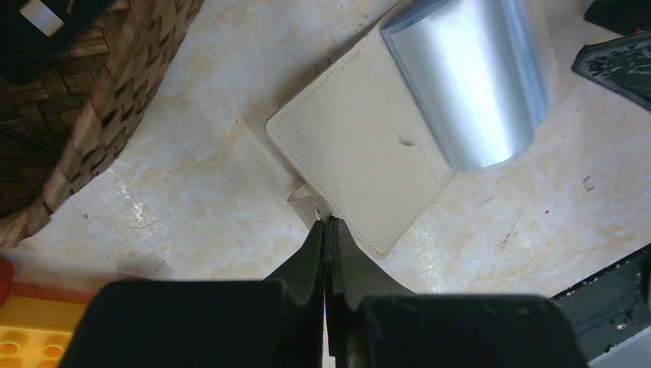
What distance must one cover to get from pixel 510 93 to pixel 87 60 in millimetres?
195

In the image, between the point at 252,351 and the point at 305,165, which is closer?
the point at 252,351

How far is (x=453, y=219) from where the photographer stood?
230 mm

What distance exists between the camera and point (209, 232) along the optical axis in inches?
7.24

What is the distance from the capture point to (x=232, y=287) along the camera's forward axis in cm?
3.5

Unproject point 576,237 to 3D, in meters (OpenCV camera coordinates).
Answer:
(0.207, 0.045, 0.276)

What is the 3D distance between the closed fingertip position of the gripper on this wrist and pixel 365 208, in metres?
0.039

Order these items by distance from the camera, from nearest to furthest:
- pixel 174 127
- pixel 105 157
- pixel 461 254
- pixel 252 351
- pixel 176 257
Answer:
pixel 252 351
pixel 105 157
pixel 174 127
pixel 176 257
pixel 461 254

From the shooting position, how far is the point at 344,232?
0.132 m

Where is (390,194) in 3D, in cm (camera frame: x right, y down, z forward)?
(3.3, 0.6, 18.6)

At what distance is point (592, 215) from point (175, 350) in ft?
1.089

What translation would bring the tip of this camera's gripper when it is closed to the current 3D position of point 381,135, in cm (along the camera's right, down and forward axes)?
(2.6, -4.5, 2.6)

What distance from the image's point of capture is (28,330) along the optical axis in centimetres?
14.8

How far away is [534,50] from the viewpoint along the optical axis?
0.175 m

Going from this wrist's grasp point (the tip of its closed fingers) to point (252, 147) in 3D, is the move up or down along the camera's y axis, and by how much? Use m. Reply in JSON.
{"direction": "up", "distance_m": 0.038}

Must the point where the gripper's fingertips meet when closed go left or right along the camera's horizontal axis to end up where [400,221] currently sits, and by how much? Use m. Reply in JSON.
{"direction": "right", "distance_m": 0.041}

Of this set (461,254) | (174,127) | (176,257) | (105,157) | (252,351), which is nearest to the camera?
(252,351)

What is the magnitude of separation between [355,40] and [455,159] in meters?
0.086

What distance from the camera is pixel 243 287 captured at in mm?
35

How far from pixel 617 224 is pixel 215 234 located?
0.329 m

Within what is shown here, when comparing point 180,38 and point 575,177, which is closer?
point 180,38

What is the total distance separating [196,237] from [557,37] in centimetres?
24.2

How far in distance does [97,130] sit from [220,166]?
0.088 meters

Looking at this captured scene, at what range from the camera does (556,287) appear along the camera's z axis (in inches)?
11.61

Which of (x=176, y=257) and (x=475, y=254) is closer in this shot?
(x=176, y=257)

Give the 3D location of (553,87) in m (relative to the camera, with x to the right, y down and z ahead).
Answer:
(0.143, -0.062, 0.210)

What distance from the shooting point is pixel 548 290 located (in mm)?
293
